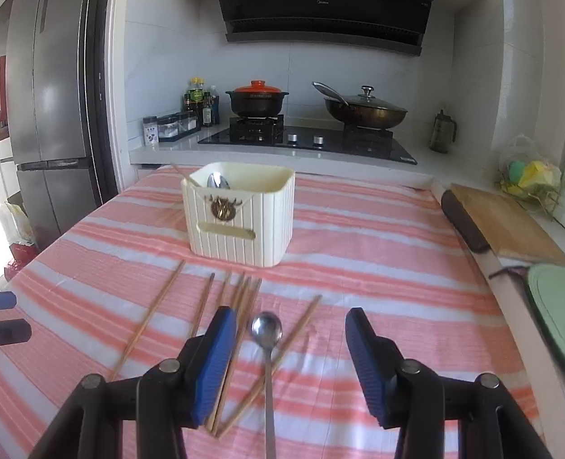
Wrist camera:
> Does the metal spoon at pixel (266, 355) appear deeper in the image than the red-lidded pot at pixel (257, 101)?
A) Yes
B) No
B)
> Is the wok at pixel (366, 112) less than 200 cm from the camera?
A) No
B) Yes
B)
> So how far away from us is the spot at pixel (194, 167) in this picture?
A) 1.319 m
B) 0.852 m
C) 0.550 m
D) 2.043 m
B)
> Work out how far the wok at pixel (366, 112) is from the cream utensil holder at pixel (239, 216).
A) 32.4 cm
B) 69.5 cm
B)
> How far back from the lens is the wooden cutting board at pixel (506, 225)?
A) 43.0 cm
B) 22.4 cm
A)
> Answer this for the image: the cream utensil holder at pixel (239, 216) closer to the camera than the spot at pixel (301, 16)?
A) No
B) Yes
B)
